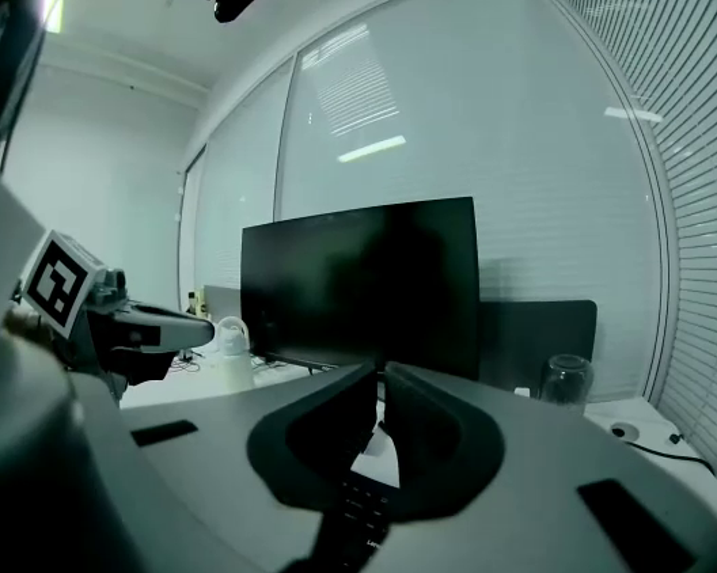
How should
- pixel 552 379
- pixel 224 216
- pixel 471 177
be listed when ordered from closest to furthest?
1. pixel 552 379
2. pixel 471 177
3. pixel 224 216

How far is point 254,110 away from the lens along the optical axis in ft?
3.383

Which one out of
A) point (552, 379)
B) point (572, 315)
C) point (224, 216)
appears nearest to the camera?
point (552, 379)

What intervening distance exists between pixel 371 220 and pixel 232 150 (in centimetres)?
145.4

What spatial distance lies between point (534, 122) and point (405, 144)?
36.5 centimetres

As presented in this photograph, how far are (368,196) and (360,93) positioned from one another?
44.6cm

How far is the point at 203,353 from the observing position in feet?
2.547

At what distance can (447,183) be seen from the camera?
0.461 m

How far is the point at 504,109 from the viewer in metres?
0.339

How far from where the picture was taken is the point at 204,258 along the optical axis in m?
1.460

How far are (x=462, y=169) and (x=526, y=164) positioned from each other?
0.532 ft

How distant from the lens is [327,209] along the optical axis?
27.22 inches

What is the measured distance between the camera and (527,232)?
369mm

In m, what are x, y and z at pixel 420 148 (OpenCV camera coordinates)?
(0.168, -0.391, 0.487)

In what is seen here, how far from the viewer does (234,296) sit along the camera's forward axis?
1.000 metres

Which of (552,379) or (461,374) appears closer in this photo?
(552,379)

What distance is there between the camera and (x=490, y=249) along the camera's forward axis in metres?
0.425

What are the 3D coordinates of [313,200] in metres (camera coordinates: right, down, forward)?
(-0.177, -0.322, 0.731)

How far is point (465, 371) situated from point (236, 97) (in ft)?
7.559

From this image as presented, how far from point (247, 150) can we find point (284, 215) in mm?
673

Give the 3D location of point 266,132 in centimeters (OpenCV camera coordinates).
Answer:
(-53.2, -83.0, 91.9)

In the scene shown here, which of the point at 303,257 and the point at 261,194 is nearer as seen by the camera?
the point at 303,257
